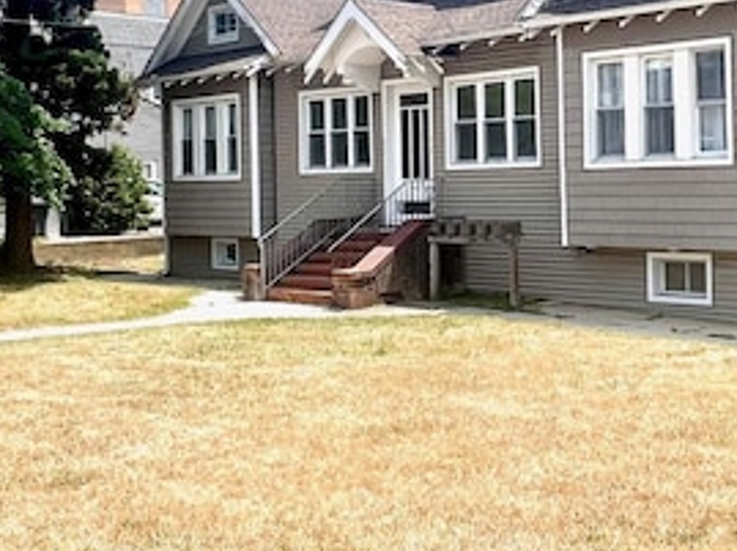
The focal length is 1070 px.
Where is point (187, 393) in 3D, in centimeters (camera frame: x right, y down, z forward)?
(-167, 109, 1070)

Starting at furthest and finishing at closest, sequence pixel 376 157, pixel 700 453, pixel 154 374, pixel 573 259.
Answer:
pixel 376 157
pixel 573 259
pixel 154 374
pixel 700 453

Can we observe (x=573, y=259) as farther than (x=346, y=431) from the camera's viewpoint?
Yes

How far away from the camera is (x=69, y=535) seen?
21.4 ft

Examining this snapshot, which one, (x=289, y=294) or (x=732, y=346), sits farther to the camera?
(x=289, y=294)

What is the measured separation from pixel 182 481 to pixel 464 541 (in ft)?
7.65

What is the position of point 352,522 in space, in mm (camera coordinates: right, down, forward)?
(-71, 1418, 6456)

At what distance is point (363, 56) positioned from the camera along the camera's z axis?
18470 millimetres

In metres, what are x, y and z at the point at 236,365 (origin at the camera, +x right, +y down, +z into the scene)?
(-1.37, 0.95, 12.09)

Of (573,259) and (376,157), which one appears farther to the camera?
(376,157)

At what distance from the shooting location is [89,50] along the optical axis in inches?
925

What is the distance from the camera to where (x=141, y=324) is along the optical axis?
52.7 ft

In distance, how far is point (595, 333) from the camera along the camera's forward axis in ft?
44.4

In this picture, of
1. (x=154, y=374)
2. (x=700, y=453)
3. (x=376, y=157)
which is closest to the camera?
(x=700, y=453)

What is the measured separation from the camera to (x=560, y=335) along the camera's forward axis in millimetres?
13306

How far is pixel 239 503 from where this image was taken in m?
6.96

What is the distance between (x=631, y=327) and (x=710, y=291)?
1.46 m

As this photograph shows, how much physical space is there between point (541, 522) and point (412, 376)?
475 centimetres

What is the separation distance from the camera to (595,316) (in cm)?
1511

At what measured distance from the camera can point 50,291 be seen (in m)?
20.7

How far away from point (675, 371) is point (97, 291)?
495 inches

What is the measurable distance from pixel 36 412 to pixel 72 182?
1324cm

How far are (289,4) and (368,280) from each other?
8.06 metres
